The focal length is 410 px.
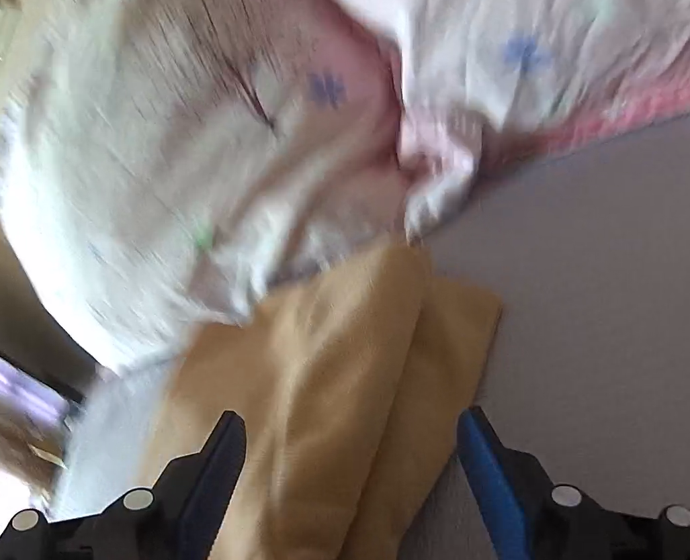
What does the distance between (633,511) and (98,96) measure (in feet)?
1.263

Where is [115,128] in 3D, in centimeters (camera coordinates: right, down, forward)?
(-17.1, -11.6, 26.1)

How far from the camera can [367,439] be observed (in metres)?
0.139

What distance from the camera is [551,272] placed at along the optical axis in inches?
7.03

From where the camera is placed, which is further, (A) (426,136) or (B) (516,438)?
(A) (426,136)

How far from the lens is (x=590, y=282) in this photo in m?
0.159

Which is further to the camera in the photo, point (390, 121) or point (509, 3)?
point (390, 121)

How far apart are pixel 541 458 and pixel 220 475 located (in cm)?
11.4

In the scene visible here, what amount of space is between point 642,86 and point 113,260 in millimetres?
424

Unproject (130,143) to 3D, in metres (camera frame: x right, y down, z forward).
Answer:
(-0.158, -0.104, 0.267)

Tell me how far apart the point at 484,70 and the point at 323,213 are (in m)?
0.139

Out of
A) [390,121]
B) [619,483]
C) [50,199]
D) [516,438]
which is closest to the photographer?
[619,483]

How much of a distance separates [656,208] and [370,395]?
0.518 ft

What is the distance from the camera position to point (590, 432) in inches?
4.92

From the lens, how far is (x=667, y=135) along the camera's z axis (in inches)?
6.62

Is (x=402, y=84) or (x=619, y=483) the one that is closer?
(x=619, y=483)

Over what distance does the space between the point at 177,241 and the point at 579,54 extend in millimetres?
304

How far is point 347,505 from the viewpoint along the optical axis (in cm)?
12.9

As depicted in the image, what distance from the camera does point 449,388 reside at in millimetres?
164

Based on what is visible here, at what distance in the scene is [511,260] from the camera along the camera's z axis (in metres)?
0.200

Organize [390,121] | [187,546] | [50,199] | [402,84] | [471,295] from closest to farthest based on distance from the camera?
1. [187,546]
2. [471,295]
3. [402,84]
4. [390,121]
5. [50,199]

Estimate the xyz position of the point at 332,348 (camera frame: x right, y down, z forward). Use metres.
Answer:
(-0.005, 0.027, 0.162)

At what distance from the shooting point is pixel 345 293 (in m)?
0.180
